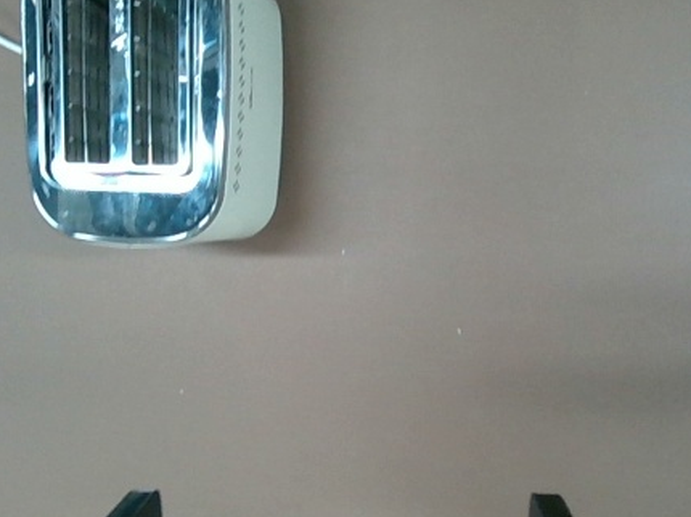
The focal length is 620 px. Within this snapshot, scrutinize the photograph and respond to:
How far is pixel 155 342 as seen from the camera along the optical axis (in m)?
0.665

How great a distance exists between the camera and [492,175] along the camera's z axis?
23.82 inches

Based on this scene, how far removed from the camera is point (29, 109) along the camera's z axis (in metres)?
0.503

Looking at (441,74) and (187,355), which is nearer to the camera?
(441,74)

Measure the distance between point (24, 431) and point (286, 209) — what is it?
0.382m

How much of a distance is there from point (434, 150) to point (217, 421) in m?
0.359

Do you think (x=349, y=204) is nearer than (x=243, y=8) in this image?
No

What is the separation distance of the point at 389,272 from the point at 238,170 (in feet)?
0.644

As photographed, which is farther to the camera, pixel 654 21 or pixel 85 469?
pixel 85 469

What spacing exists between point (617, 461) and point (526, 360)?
139mm

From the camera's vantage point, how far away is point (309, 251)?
2.085 feet

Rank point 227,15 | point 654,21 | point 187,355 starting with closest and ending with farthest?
point 227,15 < point 654,21 < point 187,355

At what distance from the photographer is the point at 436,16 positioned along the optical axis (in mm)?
607

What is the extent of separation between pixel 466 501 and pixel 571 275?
10.05 inches

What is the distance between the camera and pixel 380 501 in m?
0.636

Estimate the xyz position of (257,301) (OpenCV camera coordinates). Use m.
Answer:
(-0.089, 0.044, 0.646)

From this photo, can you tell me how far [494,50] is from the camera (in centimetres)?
60.0

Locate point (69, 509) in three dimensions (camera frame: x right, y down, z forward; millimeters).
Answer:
(-304, 279, 689)

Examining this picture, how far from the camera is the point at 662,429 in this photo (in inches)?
23.24

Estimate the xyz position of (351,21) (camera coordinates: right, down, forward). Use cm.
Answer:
(0.6, -23.0, 61.9)

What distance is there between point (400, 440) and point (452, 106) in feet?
1.112

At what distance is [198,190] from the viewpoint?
0.479 m

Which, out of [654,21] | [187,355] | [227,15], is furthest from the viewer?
[187,355]
